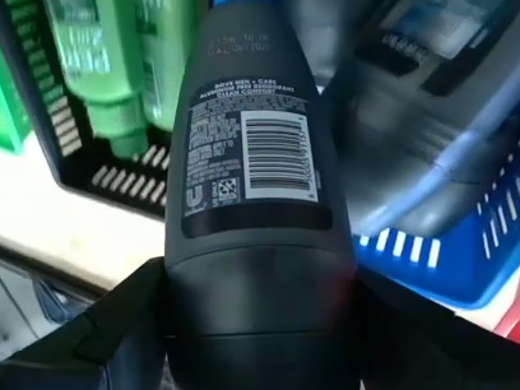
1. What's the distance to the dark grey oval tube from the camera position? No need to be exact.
About 79 mm
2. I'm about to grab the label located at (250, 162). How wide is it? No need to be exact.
About 27 mm
